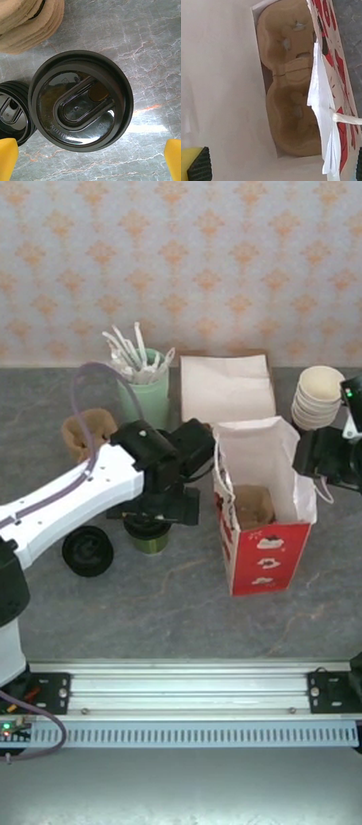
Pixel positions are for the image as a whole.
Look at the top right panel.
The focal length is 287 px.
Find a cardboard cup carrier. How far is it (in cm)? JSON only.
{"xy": [290, 83], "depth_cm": 39.7}
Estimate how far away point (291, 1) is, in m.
0.409
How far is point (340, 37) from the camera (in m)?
0.414
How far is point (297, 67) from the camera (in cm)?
39.6
